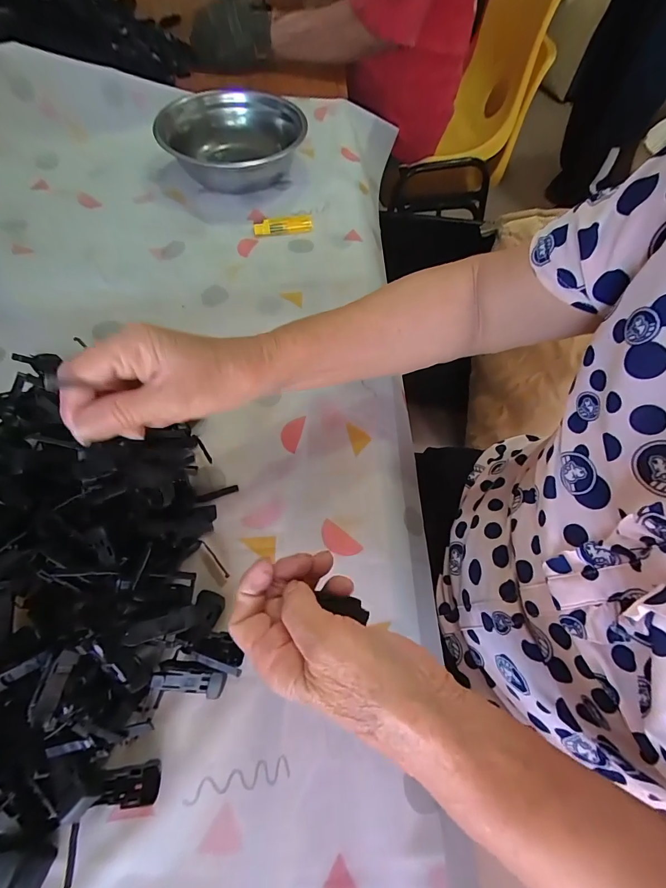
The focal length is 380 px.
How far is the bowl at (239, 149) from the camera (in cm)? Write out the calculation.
Endpoints: (152, 132), (307, 132)
Physical size ≈ 23.1 cm
Size in the image = 307 - 152 = 155 px
Distance from the camera = focal length × physical size / size in the image = 380 × 23.1 / 155 = 56.6 cm
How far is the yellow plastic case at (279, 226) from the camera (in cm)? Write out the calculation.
Endpoints: (253, 229), (312, 222)
Physical size ≈ 8.1 cm
Size in the image = √((312 - 253)² + (229 - 222)²) = 59 px
Distance from the camera = focal length × physical size / size in the image = 380 × 8.1 / 59 = 52.2 cm
